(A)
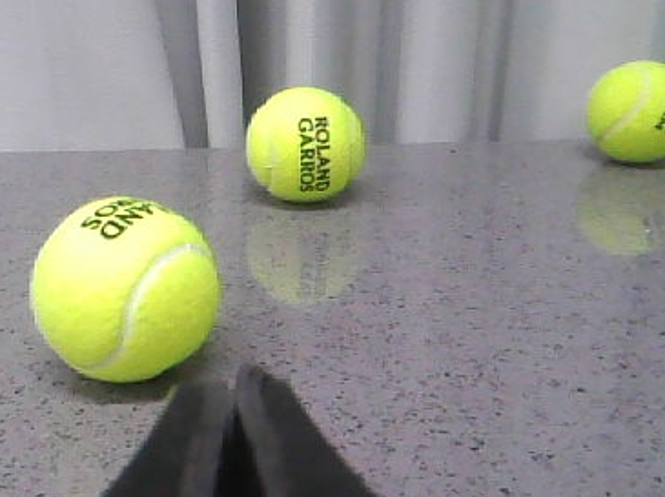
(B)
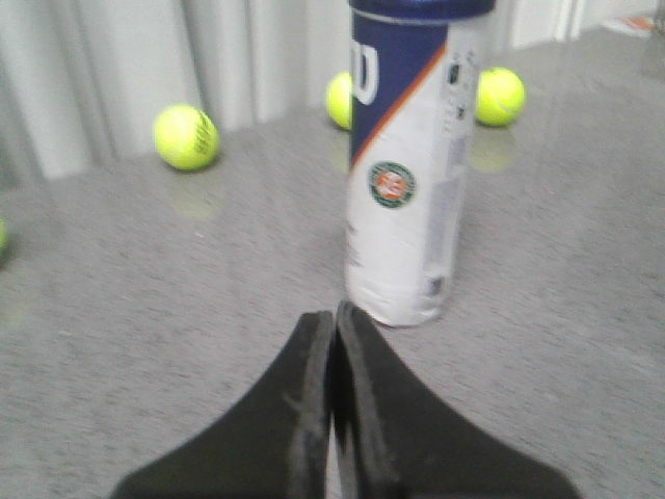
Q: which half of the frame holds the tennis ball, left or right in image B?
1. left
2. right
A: 1.
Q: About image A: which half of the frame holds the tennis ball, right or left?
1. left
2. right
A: 1.
